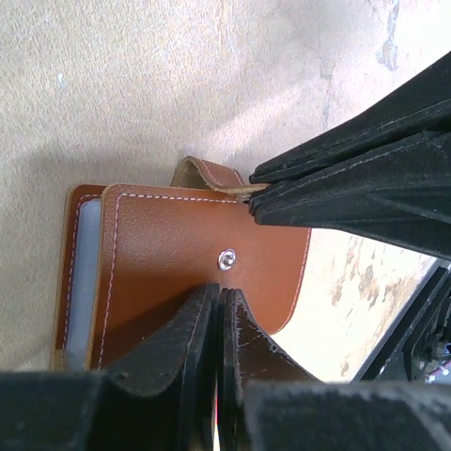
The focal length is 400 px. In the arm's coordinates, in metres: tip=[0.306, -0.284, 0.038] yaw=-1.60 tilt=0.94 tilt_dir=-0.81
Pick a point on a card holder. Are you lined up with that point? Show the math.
Card holder: pixel (169, 240)
Going straight down, the gripper lands at: (167, 273)
Offset right in the picture ~ -0.020 m
Offset up in the picture ~ 0.023 m
Picture right, in the arm's axes = (cos(yaw), sin(yaw)) = (cos(-1.60), sin(-1.60)) = (-0.029, -1.000)
Picture up, in the arm's axes = (-sin(yaw), cos(yaw)) = (1.000, -0.029)
Move = offset right * picture right + offset up * picture up = -0.020 * (-0.029, -1.000) + 0.023 * (1.000, -0.029) = (0.024, 0.019) m
Target = tip + move = (0.306, -0.284) + (0.024, 0.019) = (0.330, -0.265) m
Length of the move = sqrt(0.024**2 + 0.019**2) = 0.031 m
Lined up (within 0.02 m)? 0.031 >= 0.02, so no
